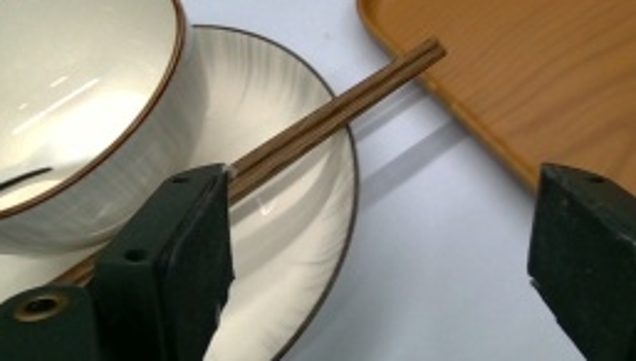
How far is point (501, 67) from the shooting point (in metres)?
0.232

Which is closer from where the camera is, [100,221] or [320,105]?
[100,221]

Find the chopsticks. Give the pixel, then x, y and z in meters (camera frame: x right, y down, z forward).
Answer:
[345,117], at (0.010, -0.023, 0.196)

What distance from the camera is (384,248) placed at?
0.205m

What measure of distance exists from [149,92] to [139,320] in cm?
17.6

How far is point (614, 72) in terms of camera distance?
0.218m

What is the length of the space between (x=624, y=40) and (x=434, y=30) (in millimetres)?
82

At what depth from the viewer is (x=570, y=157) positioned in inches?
8.00

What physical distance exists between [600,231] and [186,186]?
68 mm

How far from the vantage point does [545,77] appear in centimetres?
22.4

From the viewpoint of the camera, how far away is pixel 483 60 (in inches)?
9.28

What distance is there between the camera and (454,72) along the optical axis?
236 millimetres

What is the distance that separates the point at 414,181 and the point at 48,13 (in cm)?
16.3

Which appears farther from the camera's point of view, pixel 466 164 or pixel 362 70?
pixel 362 70

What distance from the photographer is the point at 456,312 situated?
18.6 cm

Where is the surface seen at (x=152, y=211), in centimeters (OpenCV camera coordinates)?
(-2.6, 0.5, 8.7)

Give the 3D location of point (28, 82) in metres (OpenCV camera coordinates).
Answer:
(-0.119, -0.040, 0.230)

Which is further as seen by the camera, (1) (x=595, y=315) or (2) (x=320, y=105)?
(2) (x=320, y=105)
